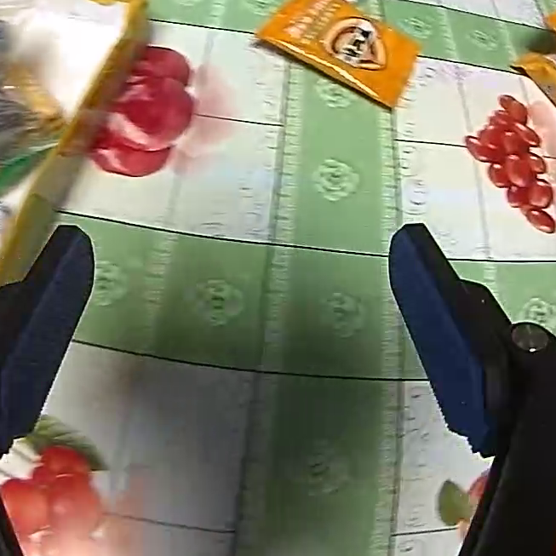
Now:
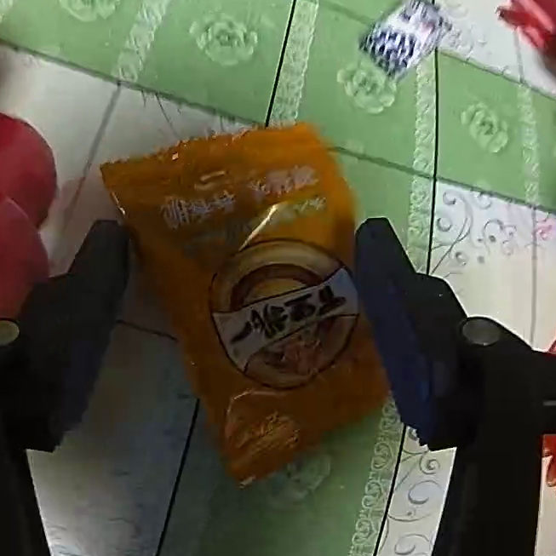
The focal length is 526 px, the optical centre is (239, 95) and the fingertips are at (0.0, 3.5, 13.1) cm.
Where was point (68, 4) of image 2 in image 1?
[176, 0]
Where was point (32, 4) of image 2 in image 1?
[157, 2]
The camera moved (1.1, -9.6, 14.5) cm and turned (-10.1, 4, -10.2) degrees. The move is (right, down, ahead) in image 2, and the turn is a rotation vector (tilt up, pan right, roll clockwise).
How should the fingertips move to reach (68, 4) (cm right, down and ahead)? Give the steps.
Match in image 1: (176, 0)
Lens distortion: small
Without the rotation = (176, 0) rotated by (10.1, -4, 10.2) degrees = (162, -115)
Disparity in y = -115 - 4 = -119 px
Pixels from centre = -115 - 95 = -210 px
Depth = (focal length * move down - pixels from centre * move ahead) / disparity = (526 * (-9.6) - (-210) * 14.5) / (-119) = (-5049.6 - (-3045)) / (-119) = -2004.6 / (-119) = 16.8 cm
Right of the camera ≈ -5.8 cm
Down from the camera ≈ -3.1 cm
From the fingertips = (right, down, depth) - fingertips = (-5.8, -3.1, 16.8) - (0.0, 3.5, 13.1) = (-5.8, -6.6, 3.7) cm
Between the fingers? no
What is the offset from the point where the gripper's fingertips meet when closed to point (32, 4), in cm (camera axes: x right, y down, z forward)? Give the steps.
Match in image 1: (157, 2)
Lens distortion: large, but it mostly cancels out here
Without the rotation = (157, 2) rotated by (10.1, -4, 10.2) degrees = (141, -117)
Disparity in y = -117 - 4 = -121 px
Pixels from centre = -117 - 95 = -212 px
Depth = (focal length * move down - pixels from centre * move ahead) / disparity = (526 * (-9.6) - (-212) * 14.5) / (-121) = (-5049.6 - (-3074)) / (-121) = -1975.6 / (-121) = 16.3 cm
Right of the camera ≈ -6.9 cm
Down from the camera ≈ -3.0 cm
From the fingertips = (right, down, depth) - fingertips = (-6.9, -3.0, 16.3) - (0.0, 3.5, 13.1) = (-6.9, -6.5, 3.2) cm
Between the fingers? no
